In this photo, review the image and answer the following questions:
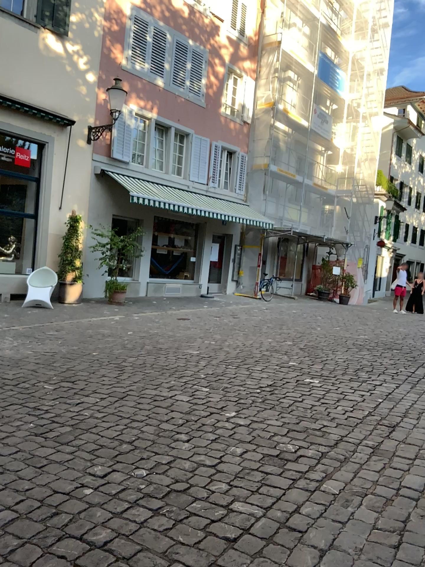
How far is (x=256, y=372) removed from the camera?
486cm

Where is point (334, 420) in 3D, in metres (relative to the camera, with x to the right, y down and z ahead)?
(0.91, 1.06, 3.52)

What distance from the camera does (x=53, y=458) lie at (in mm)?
2793

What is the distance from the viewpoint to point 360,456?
9.55 feet

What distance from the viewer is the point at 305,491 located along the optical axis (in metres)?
2.45

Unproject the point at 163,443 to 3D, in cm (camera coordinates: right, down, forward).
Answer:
(-31, 106, 305)

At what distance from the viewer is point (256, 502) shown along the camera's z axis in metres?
2.34

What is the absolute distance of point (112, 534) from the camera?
81.3 inches

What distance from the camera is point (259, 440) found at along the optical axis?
3121mm

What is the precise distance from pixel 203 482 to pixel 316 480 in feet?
2.01

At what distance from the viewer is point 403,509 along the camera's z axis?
232 centimetres

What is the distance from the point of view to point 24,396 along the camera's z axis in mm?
3963

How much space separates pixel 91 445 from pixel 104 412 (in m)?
0.62

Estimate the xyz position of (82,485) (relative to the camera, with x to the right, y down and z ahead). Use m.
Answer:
(-0.68, 1.08, 2.48)
